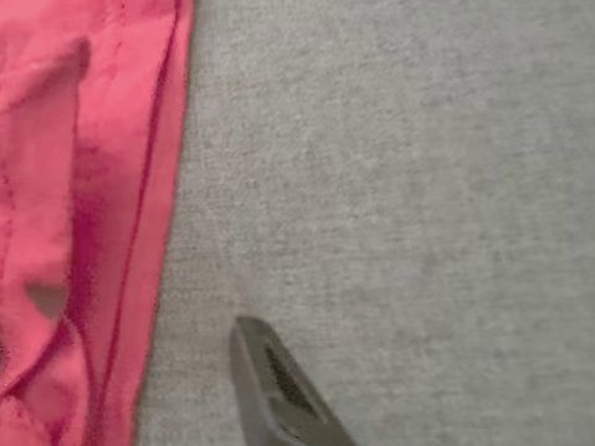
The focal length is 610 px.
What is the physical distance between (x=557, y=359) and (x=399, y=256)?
27mm

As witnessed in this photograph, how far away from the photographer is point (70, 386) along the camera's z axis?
9.0cm

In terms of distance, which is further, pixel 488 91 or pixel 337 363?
pixel 488 91

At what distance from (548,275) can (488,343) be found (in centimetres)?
1.6

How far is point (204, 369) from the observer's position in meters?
0.099

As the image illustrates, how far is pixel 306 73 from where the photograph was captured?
0.139 meters

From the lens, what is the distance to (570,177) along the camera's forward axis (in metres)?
0.122

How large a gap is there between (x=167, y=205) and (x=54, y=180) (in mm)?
24

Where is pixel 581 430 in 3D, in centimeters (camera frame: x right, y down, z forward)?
(3.8, 2.9, 9.8)

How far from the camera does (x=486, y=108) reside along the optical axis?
0.433ft

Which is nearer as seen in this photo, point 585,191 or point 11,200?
point 11,200

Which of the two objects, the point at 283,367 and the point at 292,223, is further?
the point at 292,223

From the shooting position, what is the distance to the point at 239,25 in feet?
0.491

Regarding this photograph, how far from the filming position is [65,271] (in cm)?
9.6

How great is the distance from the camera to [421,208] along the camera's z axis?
0.387 ft

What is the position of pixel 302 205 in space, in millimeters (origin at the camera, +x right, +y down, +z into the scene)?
(1, -3, 118)

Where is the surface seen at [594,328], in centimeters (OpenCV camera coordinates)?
(4.2, 1.6, 10.6)

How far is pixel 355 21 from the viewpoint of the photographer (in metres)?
0.149

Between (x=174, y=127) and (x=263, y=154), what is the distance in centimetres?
1.9

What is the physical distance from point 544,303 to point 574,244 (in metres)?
0.012

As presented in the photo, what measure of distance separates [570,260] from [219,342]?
0.056 metres
